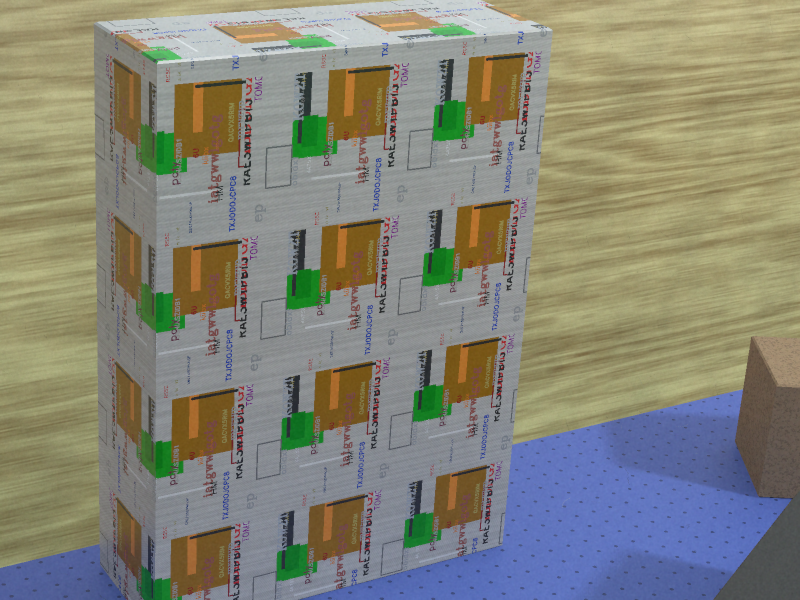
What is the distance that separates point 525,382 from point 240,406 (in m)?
0.630

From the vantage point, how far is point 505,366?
26.63 inches

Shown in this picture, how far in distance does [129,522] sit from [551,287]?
612mm

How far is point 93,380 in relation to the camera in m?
1.031

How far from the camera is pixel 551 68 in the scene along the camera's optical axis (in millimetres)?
1131

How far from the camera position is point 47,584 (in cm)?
66.6

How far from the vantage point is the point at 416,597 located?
2.209 ft

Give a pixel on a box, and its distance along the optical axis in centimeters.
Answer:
(310, 290), 61.2 centimeters

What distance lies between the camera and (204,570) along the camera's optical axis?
2.084 feet

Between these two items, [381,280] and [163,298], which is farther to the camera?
[381,280]

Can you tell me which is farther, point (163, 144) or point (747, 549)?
point (747, 549)

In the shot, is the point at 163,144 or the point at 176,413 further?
the point at 176,413

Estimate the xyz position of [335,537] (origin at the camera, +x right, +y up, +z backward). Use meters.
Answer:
(-0.026, -0.095, -0.663)

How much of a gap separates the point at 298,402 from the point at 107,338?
77 mm

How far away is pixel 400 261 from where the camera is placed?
0.629 metres

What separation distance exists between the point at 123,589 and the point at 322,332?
13.6 cm

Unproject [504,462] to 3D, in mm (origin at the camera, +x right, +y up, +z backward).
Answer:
(44, -69, -696)

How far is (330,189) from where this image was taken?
0.601 m
